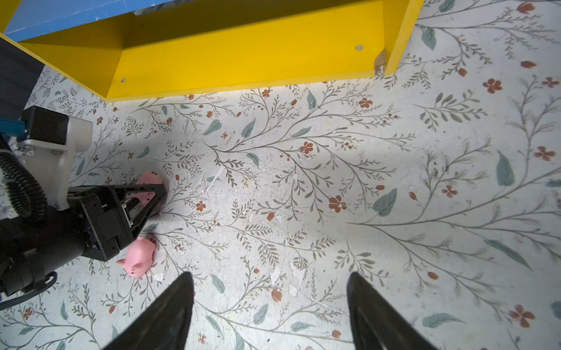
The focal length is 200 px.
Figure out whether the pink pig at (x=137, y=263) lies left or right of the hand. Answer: Left.
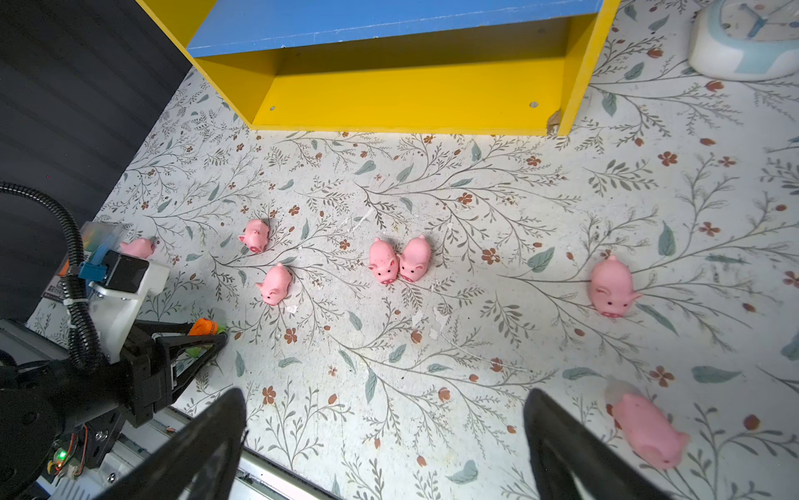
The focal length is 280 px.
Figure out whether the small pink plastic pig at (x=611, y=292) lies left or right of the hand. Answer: Right.
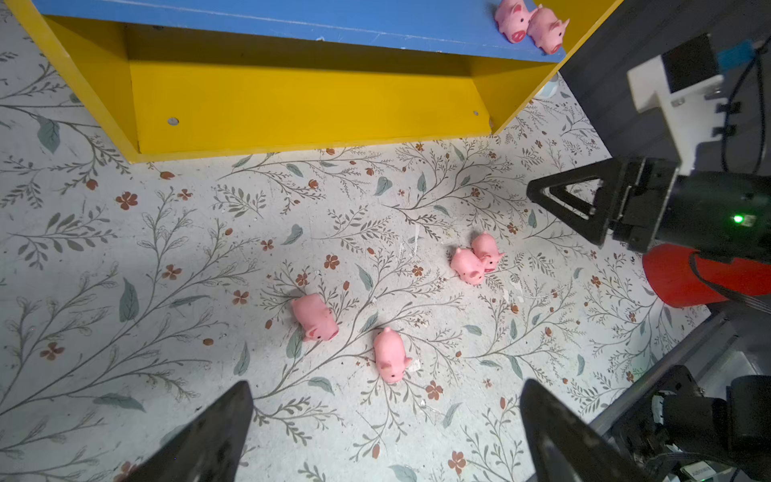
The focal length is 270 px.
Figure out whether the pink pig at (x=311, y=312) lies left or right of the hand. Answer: Left.
